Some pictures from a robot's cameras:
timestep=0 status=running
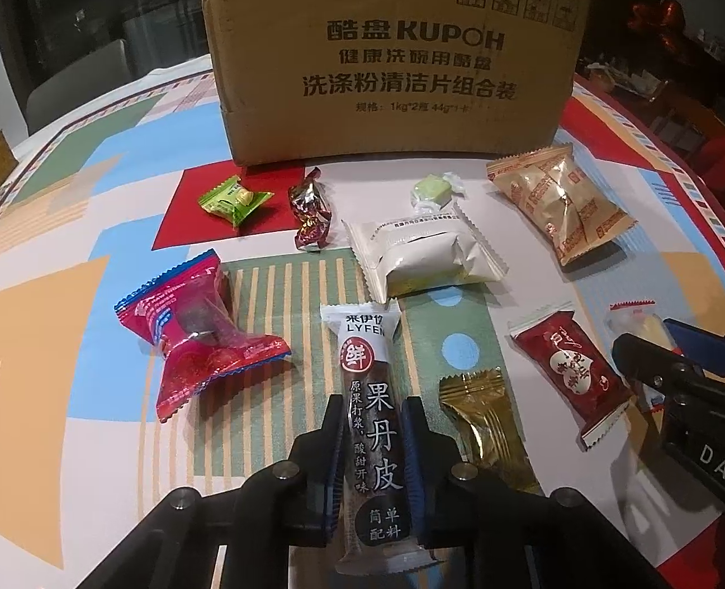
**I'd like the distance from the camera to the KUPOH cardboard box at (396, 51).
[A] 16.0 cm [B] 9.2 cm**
A

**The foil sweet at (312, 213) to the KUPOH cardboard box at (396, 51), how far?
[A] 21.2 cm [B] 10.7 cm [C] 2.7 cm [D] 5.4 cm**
B

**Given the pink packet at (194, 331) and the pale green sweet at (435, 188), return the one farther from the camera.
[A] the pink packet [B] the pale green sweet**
B

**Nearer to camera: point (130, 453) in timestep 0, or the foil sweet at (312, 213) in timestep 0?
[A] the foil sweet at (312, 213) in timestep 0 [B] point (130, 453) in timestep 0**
B

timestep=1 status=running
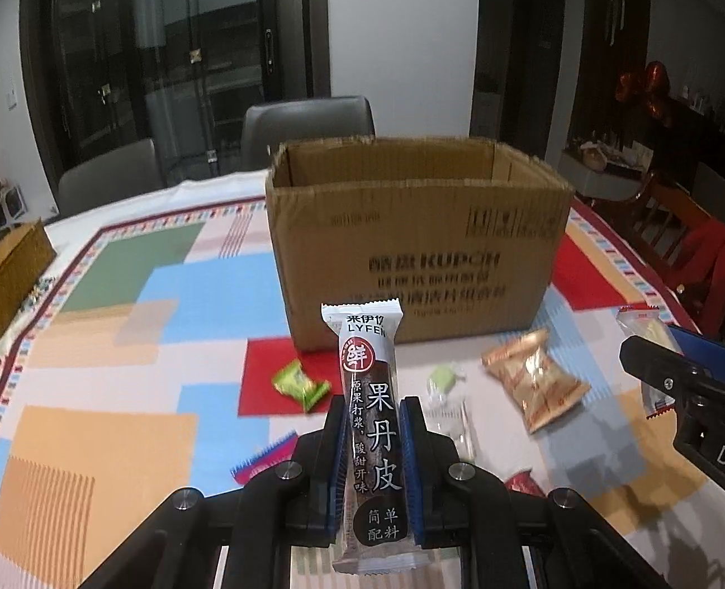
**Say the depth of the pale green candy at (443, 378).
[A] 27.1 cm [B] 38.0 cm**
A

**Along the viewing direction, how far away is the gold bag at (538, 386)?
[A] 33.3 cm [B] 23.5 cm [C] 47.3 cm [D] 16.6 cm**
B

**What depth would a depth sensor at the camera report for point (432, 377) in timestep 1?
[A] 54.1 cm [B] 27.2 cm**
B

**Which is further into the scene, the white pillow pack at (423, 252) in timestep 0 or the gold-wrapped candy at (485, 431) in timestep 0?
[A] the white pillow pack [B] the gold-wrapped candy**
A

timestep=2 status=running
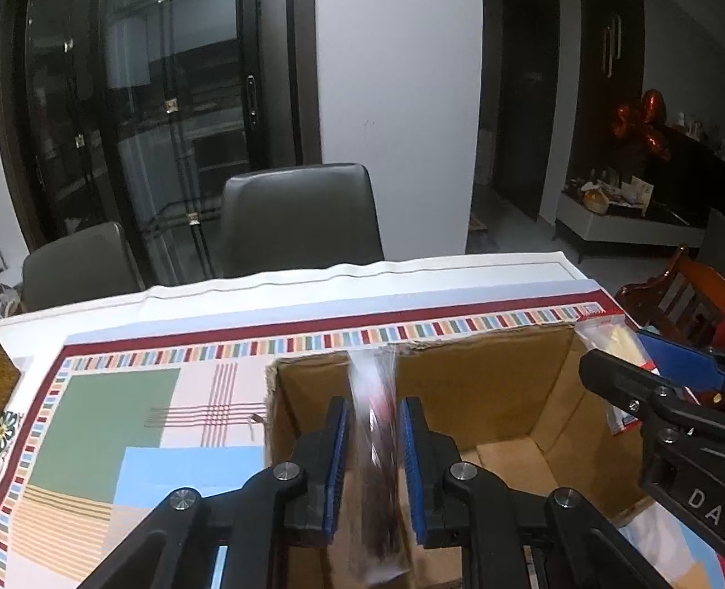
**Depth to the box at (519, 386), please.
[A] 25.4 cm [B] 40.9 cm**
A

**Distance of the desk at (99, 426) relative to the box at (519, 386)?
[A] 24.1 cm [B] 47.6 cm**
B

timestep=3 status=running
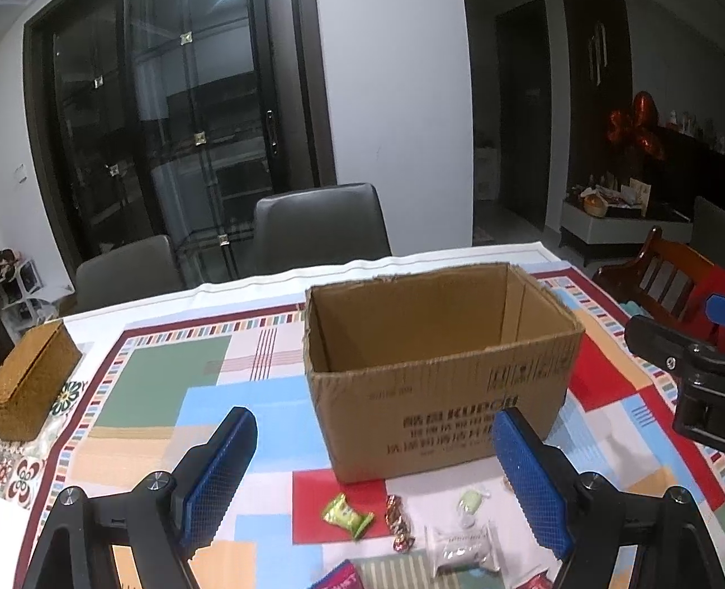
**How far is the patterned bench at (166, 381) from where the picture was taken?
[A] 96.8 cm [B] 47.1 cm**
B

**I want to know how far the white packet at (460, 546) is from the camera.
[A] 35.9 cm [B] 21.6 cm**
B

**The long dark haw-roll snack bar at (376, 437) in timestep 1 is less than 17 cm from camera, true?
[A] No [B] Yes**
B

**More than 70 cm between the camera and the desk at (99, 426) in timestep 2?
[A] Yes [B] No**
B

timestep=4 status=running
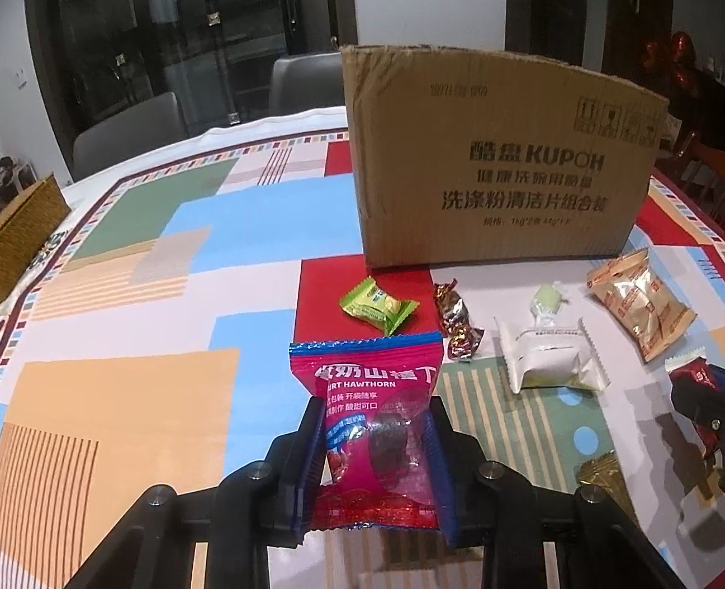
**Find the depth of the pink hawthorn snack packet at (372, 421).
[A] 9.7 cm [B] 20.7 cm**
A

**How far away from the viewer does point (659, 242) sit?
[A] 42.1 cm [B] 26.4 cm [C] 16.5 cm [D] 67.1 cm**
B

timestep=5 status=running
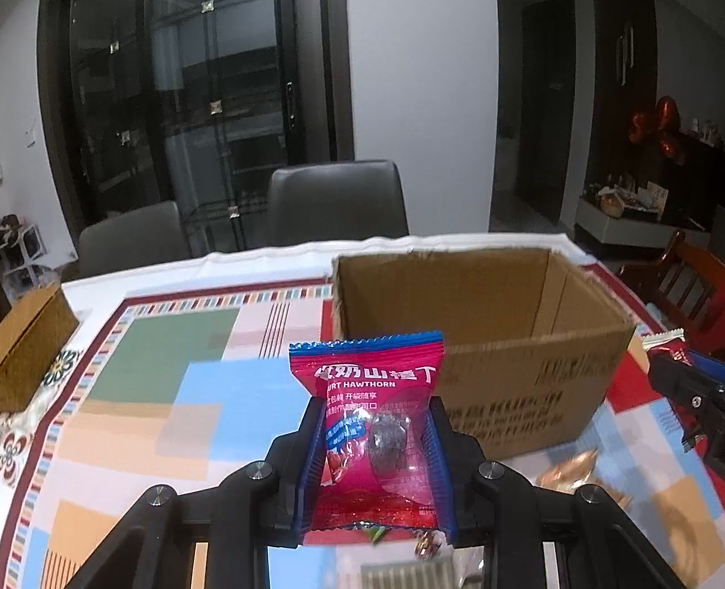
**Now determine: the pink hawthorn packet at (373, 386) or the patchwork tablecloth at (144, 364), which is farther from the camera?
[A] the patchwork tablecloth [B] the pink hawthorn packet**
A

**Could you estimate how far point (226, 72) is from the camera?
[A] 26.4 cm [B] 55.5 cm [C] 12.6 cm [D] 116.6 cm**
D

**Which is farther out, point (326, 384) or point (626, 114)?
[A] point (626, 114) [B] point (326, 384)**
A

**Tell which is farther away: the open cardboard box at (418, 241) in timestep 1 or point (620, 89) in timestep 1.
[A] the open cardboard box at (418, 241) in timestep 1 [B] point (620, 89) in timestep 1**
B

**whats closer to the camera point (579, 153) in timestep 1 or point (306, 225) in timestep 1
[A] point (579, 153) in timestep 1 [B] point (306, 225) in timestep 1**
B

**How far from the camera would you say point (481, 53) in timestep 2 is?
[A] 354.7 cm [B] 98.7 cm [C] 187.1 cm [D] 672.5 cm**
B

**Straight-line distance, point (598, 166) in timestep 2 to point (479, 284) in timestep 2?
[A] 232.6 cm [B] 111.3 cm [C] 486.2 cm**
A

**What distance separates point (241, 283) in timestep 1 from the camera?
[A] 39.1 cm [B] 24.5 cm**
A

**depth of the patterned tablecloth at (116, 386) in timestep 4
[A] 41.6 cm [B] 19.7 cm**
B

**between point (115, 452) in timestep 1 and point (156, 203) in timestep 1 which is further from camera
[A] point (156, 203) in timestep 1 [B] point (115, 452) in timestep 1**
A

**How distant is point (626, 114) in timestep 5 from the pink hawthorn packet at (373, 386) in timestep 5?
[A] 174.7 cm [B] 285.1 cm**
B

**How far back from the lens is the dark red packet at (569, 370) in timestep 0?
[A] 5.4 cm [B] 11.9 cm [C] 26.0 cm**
B

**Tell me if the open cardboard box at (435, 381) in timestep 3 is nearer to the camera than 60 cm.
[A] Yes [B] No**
A

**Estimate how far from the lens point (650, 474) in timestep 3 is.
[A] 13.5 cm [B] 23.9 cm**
B

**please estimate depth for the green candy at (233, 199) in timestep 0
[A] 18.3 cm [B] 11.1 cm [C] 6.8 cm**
A

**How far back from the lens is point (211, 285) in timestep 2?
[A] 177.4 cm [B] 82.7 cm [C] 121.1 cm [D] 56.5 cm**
D

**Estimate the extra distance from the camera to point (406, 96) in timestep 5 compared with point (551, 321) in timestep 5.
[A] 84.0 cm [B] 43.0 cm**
A

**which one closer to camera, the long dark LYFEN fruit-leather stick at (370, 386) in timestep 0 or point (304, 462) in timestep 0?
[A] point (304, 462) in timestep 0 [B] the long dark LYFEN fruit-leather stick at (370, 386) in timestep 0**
A

